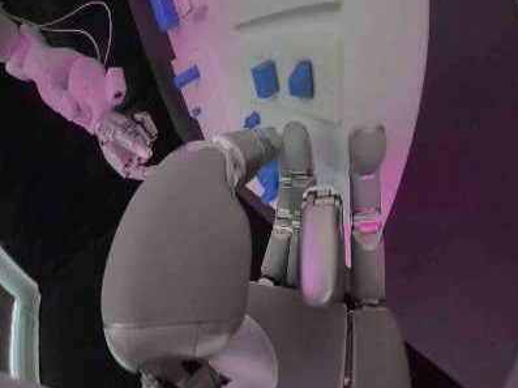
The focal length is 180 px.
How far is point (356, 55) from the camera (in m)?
0.093
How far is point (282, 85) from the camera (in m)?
0.145
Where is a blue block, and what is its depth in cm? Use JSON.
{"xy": [302, 80], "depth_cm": 11.2}
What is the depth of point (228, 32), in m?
0.166
